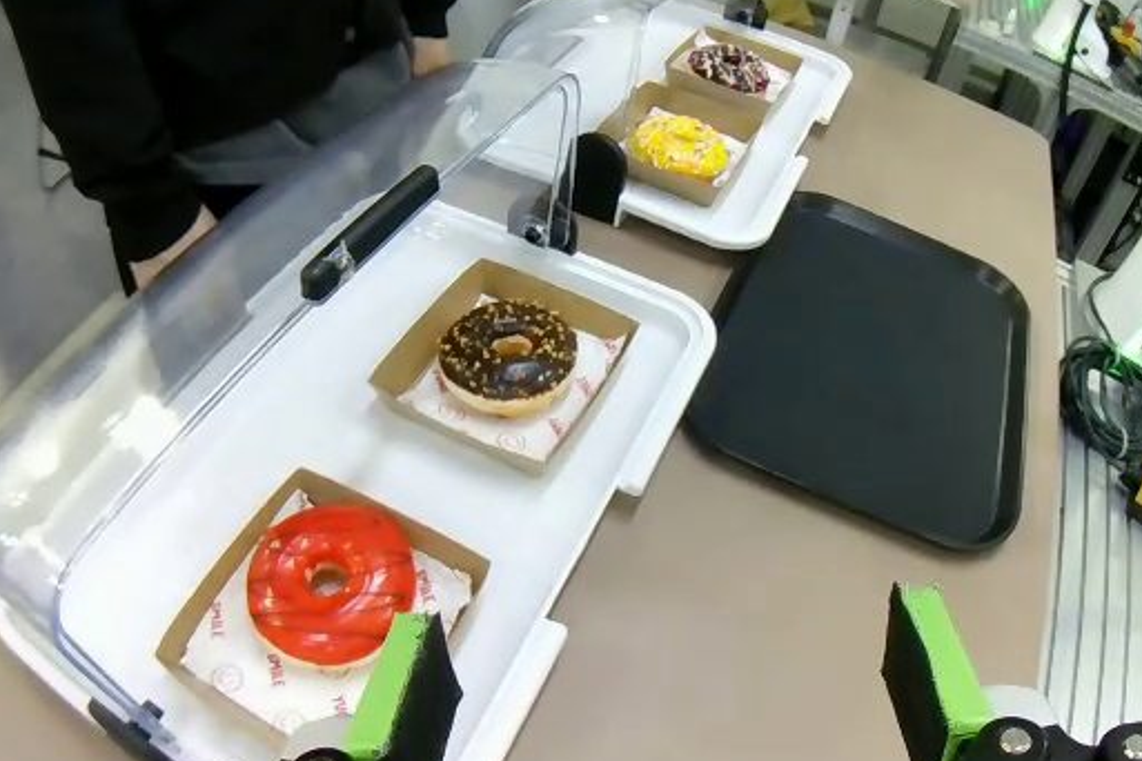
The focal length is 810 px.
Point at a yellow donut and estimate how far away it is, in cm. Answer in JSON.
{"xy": [675, 143], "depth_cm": 72.7}
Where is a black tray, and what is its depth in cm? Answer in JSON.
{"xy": [869, 374], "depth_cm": 61.7}
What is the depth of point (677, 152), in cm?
72.1
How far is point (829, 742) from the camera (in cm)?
41.8
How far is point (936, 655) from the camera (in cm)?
11.7
